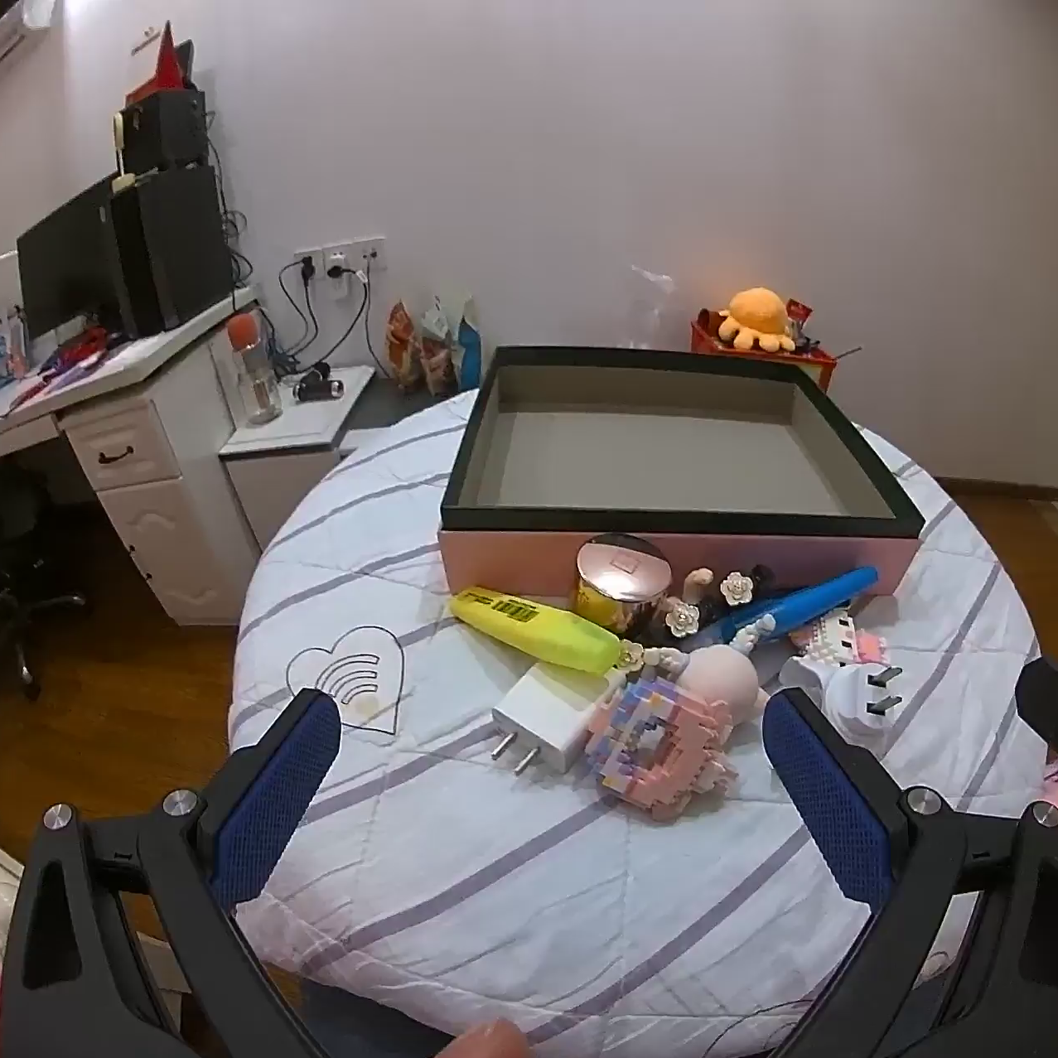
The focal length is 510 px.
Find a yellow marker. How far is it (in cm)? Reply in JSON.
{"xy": [548, 634], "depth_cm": 22.6}
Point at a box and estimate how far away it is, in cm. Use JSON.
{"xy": [727, 461], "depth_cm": 38.7}
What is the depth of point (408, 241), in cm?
106.0
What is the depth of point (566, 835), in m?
0.185
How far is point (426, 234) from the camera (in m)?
1.051
